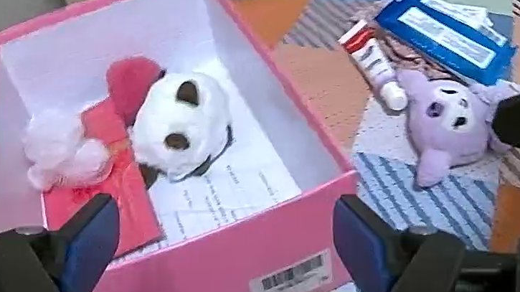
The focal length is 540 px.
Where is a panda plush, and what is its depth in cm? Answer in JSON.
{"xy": [183, 129], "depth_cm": 38.9}
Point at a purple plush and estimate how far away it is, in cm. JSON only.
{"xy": [447, 125], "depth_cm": 37.2}
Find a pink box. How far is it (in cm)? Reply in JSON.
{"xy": [215, 283], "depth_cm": 26.8}
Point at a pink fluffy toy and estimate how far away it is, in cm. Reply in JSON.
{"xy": [61, 151], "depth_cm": 38.8}
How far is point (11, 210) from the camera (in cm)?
33.9
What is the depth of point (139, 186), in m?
0.40
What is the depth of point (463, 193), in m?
0.36
